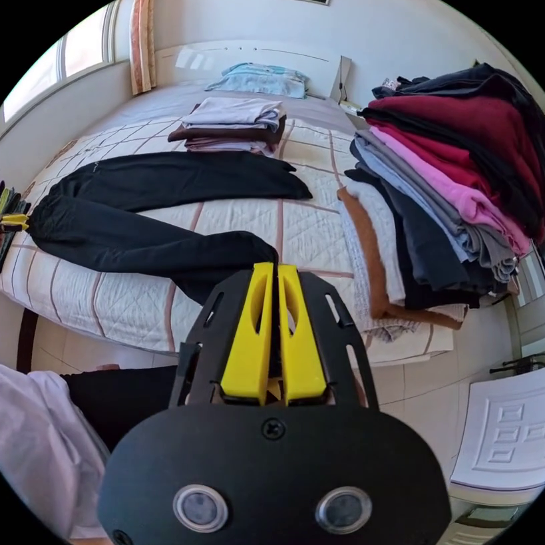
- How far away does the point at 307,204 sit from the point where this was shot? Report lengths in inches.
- 17.7 inches
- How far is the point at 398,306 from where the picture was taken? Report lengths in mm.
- 250 millimetres
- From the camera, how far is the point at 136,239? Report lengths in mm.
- 299 millimetres
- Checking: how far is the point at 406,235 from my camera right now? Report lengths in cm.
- 22.2 centimetres
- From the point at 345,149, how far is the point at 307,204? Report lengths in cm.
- 47.4 centimetres
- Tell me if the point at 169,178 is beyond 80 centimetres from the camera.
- nope
